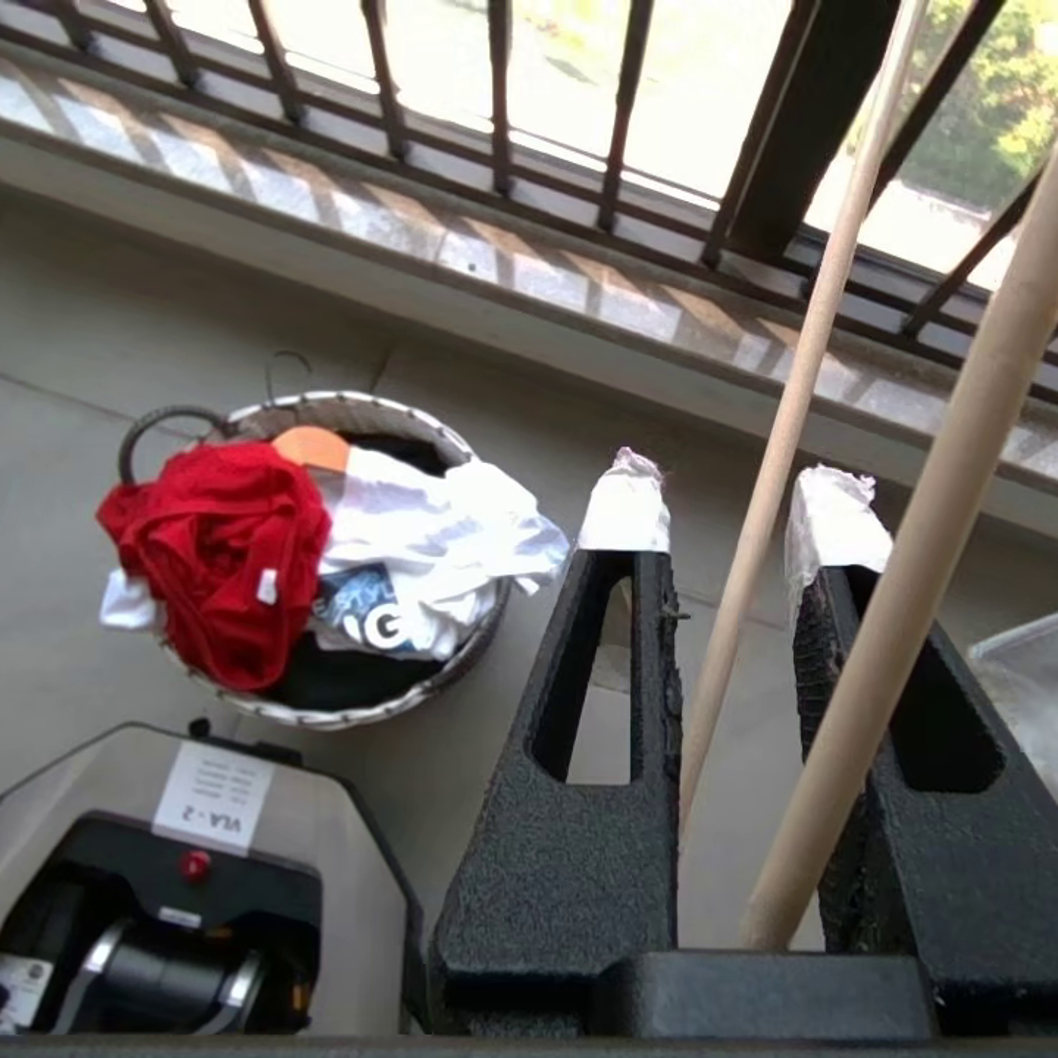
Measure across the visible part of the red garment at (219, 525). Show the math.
True size ≈ 21.8 cm
Endpoints: (177, 453), (292, 650)
Size in the image = √((292 − 177)² + (650 − 453)²) = 228 px
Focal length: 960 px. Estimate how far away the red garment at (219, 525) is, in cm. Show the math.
Depth = focal length × true size / size in the image = 960 × 21.8 / 228 = 91.8 cm
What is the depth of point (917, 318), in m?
1.086
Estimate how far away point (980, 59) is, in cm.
77.0
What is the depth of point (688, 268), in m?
1.115
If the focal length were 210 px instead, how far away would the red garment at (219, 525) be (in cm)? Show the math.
Depth = focal length × true size / size in the image = 210 × 21.8 / 228 = 20.1 cm
